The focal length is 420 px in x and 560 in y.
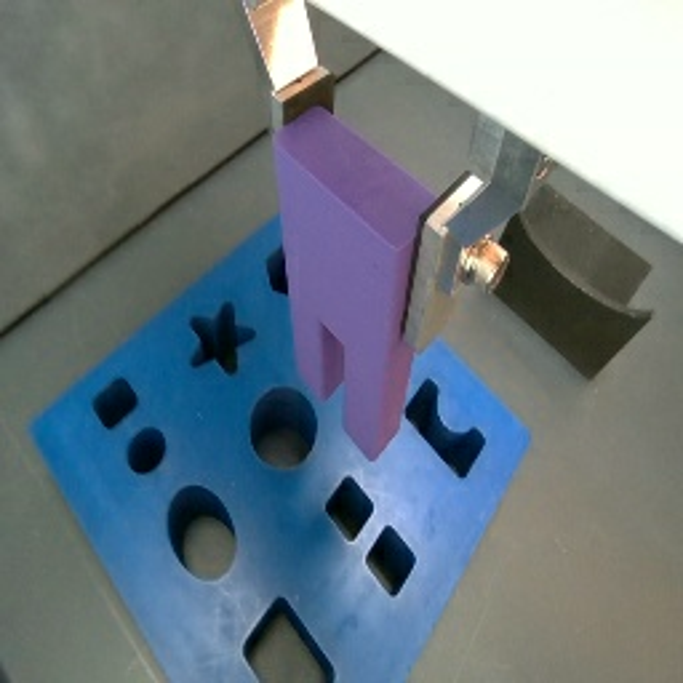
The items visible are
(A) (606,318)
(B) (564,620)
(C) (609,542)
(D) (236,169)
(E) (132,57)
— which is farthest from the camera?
(D) (236,169)

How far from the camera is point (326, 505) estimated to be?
254 mm

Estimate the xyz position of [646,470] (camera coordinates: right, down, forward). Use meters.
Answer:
(0.259, 0.078, 0.341)

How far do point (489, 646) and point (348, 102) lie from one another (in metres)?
0.44

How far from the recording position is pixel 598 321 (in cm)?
34.1

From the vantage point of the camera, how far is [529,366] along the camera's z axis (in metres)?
0.37

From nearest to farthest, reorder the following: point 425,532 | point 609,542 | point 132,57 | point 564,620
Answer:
point 425,532, point 564,620, point 609,542, point 132,57

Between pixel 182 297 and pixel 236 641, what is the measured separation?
0.565 feet

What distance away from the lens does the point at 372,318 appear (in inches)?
5.20

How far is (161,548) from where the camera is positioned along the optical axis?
22.7cm

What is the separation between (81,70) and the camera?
0.34 metres

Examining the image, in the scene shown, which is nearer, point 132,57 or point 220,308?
point 220,308

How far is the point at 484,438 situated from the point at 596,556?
12.0 cm

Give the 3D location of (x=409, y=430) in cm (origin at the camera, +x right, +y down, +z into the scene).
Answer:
(5.0, 4.3, 27.5)

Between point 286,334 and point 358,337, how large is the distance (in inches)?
6.11

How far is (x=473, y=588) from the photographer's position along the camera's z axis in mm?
287

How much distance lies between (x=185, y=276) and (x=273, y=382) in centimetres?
14.1

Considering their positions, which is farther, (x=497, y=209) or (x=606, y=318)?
(x=606, y=318)

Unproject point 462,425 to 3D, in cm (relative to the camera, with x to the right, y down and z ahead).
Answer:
(8.7, 4.1, 28.1)

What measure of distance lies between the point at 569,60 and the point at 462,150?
1.509 ft

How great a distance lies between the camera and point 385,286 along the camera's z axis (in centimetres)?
11.8

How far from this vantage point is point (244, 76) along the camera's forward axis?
426mm
